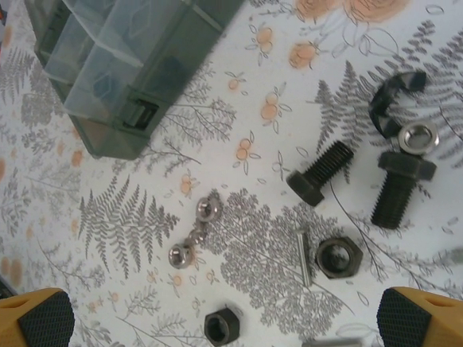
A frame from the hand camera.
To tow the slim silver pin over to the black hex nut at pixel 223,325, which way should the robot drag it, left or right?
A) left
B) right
A
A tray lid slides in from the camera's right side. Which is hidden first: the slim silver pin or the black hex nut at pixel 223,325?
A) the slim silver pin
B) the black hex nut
A
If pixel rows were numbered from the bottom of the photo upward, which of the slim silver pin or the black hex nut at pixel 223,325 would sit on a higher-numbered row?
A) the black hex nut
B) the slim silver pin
B
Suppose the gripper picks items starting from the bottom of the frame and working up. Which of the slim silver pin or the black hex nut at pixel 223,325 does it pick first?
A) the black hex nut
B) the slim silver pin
A
